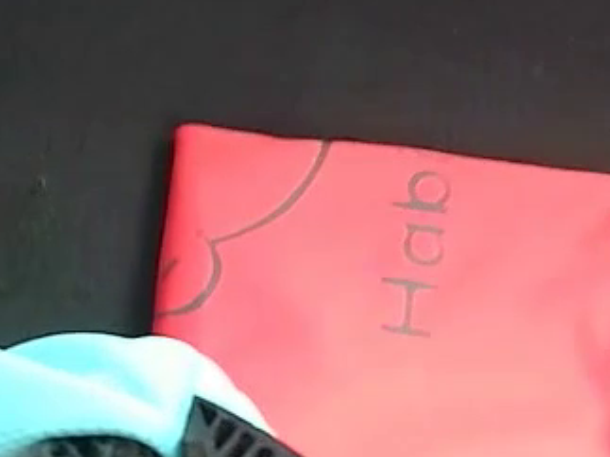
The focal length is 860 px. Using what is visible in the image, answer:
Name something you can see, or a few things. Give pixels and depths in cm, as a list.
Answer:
- folded red shirt (457, 391): 24.2 cm

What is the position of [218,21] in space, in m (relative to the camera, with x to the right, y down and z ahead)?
(-0.028, -0.066, 0.275)

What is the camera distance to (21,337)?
9.20 inches

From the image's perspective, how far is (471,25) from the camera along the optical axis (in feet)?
0.990

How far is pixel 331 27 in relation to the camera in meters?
0.286

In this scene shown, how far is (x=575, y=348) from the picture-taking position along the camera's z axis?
0.834 ft

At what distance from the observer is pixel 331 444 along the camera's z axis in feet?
0.748

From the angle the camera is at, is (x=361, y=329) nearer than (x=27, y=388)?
No

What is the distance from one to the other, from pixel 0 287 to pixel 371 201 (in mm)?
109

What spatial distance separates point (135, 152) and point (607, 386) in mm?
152

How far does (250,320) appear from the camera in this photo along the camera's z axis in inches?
9.16

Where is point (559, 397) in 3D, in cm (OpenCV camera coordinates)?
(7.1, 4.8, 24.9)

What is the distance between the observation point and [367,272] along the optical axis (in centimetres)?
24.4

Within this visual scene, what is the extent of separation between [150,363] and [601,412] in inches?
6.47

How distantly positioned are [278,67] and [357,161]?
0.046 meters

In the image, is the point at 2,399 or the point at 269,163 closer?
the point at 2,399

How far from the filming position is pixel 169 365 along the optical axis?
131 mm

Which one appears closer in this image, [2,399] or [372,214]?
[2,399]
